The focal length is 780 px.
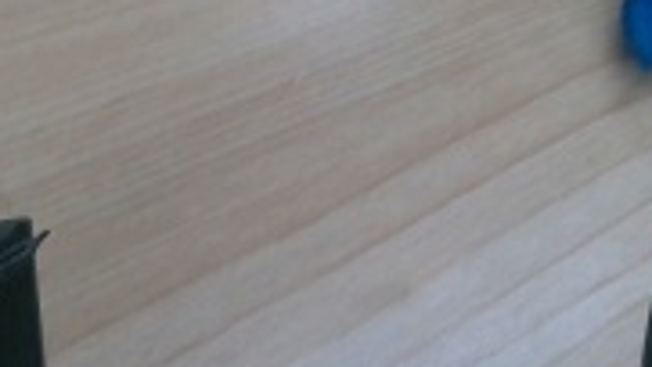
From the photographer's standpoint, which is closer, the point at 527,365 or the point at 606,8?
the point at 527,365

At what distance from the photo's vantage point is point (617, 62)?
0.173 m

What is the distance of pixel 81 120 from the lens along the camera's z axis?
0.509 feet

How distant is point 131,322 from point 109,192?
0.028 m

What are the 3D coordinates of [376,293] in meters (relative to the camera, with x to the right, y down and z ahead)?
(0.009, 0.019, 0.138)

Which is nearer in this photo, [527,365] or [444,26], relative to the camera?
[527,365]

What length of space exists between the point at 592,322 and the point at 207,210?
0.071m

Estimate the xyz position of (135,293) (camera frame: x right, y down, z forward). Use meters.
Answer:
(-0.034, 0.019, 0.134)

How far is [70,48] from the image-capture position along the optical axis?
166mm

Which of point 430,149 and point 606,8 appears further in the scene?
point 606,8

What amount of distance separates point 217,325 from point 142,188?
0.032 meters

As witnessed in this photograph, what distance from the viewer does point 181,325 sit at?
0.132 m

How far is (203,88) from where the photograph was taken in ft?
0.531

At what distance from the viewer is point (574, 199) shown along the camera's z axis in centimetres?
15.2

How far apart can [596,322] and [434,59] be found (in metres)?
0.064

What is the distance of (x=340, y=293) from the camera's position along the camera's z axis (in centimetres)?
13.7

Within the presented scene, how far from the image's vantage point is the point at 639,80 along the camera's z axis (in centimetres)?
17.0

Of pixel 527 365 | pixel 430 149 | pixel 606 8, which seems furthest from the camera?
pixel 606 8

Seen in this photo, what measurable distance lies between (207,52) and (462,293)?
0.244 feet

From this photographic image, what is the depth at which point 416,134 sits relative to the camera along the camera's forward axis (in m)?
0.158

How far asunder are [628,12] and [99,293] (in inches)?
4.96

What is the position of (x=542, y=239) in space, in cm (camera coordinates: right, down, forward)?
(3.9, 1.0, 14.6)

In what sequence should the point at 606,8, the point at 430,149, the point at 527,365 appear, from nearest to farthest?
the point at 527,365, the point at 430,149, the point at 606,8
